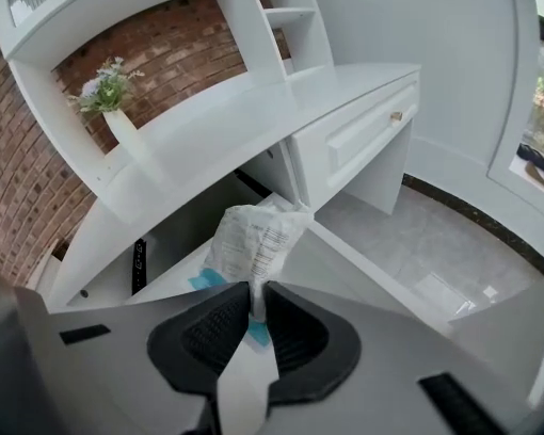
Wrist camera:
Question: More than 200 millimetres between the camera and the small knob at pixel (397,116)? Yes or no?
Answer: Yes

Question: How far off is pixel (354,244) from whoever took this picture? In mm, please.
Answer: Approximately 832 millimetres

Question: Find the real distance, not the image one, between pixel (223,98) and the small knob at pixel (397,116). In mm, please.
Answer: Approximately 629 millimetres

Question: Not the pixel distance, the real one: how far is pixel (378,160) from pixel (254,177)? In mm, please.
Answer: Approximately 699 millimetres

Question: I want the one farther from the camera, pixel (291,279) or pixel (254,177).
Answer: Pixel (254,177)

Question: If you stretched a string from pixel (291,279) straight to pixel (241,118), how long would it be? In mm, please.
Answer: Approximately 270 millimetres

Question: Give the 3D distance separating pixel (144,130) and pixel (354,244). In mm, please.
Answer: Approximately 1108 millimetres

